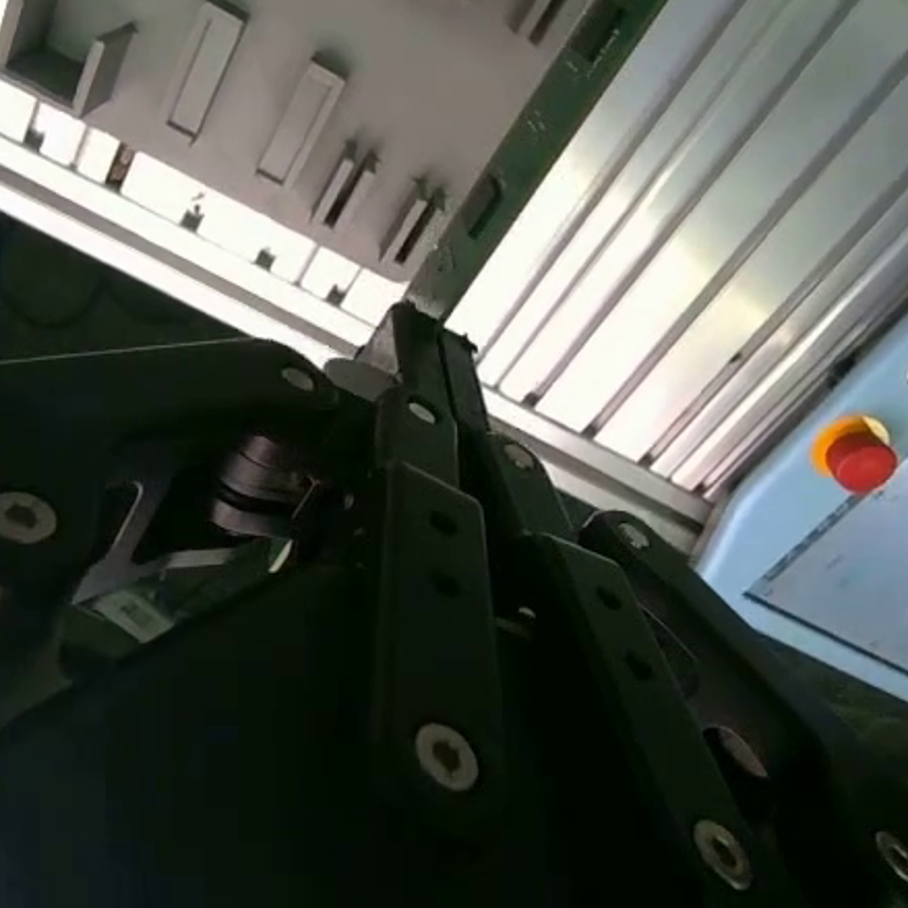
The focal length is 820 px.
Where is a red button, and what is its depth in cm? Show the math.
Pixel: (859, 462)
Endpoints: (837, 438), (883, 483)
Span in the image = √((883 - 837)² + (483 - 438)²) = 64 px
Real span ≈ 3.0 cm
Distance from the camera = focal length · real span / span in the image = 820 · 3.0 / 64 = 38.4 cm
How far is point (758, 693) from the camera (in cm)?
10.0
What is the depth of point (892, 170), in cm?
37.3
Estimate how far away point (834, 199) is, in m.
0.381
